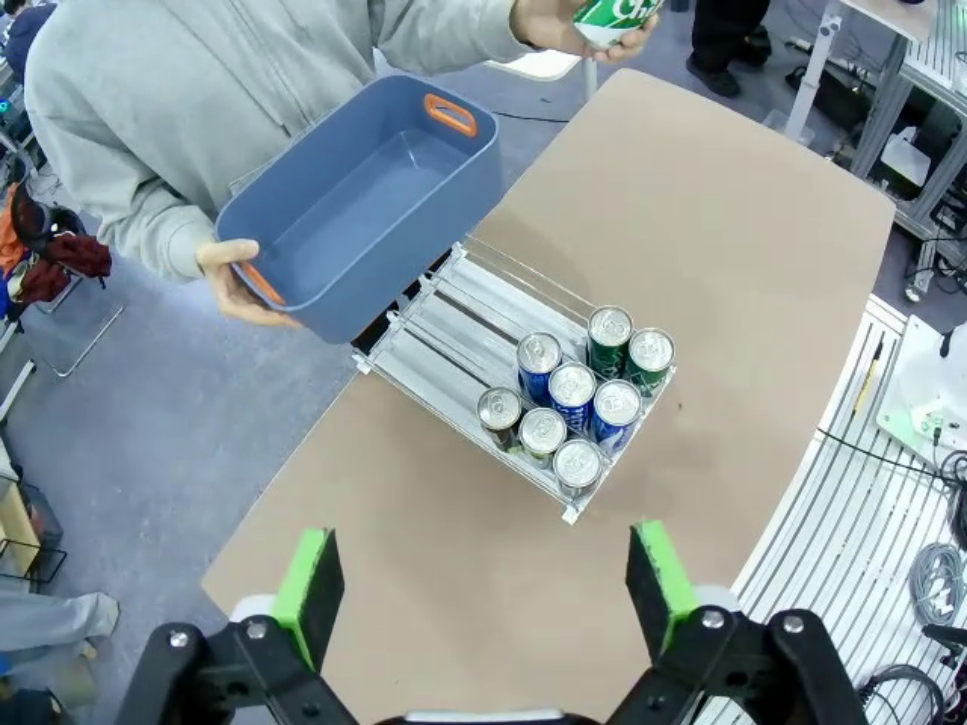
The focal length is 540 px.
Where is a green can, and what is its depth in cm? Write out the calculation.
Position in the image: (650, 348)
Endpoints: (628, 351), (666, 369)
Size in pixels = √((666 - 628)² + (369 - 351)²) = 42 px
Physical size ≈ 4.7 cm
Depth = focal length × physical size / size in pixels = 540 × 4.7 / 42 = 60.4 cm
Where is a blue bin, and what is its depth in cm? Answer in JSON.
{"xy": [351, 215], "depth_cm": 65.1}
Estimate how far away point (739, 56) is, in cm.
212.4
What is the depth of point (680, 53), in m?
2.18
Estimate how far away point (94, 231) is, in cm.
236.8
